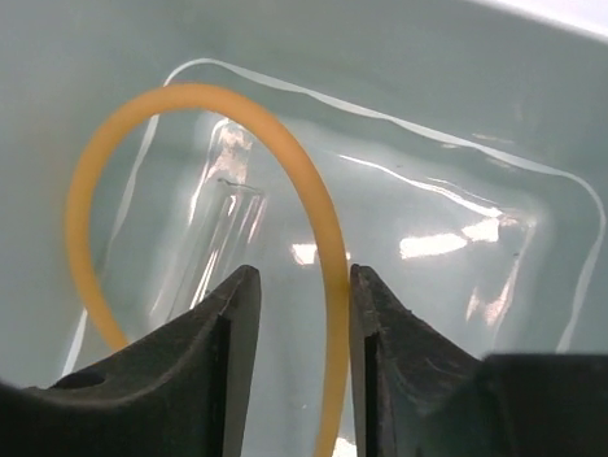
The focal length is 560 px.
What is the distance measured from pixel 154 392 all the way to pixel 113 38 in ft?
0.47

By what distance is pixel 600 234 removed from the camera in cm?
20.5

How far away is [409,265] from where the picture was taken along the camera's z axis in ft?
0.83

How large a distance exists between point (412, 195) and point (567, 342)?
0.09 metres

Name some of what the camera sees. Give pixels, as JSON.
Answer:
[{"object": "tan rubber tubing", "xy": [184, 94]}]

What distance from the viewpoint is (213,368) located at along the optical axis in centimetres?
8.7

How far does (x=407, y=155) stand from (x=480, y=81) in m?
0.10

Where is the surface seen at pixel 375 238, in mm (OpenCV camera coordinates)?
(33, 4, 254)

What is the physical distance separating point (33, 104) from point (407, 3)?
0.10 m

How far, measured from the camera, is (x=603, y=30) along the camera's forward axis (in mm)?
109

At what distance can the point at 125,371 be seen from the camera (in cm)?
8.0

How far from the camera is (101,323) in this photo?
8.82 inches

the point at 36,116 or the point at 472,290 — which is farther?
the point at 472,290

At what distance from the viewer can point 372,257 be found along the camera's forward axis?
25.4 cm

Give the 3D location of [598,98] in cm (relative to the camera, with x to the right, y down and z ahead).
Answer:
(7.5, -3.3, 13.7)

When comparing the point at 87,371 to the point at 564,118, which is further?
the point at 564,118

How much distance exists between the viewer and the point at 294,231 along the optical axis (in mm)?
258

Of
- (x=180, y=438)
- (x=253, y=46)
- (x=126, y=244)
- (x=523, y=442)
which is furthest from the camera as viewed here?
(x=126, y=244)
